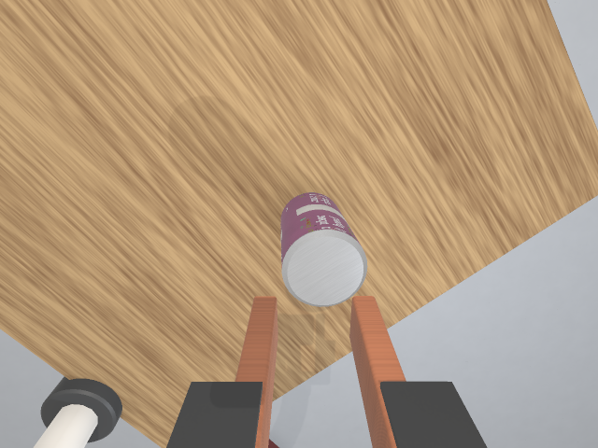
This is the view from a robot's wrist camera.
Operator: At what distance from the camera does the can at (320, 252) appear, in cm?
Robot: Maybe 24.0 centimetres.
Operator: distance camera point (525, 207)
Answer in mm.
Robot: Looks like 372 millimetres.
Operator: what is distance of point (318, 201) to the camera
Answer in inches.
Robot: Approximately 12.3 inches.
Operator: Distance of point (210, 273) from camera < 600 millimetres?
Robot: Yep
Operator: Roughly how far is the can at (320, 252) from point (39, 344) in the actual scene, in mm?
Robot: My estimate is 382 millimetres.
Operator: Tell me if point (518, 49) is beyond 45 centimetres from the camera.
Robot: Nope
